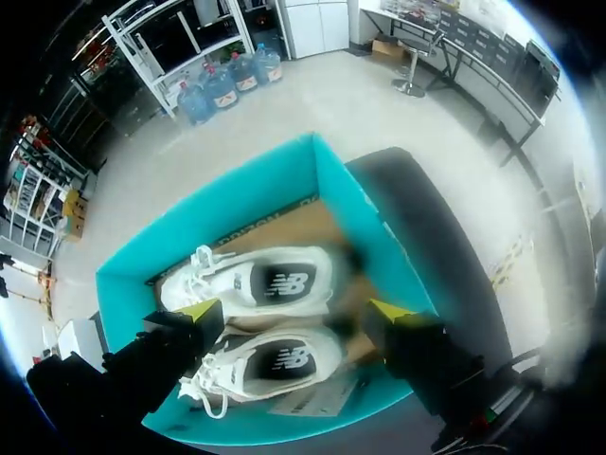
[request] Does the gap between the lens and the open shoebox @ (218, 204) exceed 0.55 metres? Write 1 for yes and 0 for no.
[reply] 0
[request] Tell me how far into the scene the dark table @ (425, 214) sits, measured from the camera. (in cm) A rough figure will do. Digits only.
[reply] 31
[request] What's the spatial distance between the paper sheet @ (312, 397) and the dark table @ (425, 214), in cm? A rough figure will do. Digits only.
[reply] 35
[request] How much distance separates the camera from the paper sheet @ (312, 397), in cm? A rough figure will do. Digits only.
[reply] 20
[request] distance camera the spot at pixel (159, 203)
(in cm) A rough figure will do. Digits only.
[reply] 143
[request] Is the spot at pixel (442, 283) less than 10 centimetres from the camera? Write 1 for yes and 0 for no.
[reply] 0
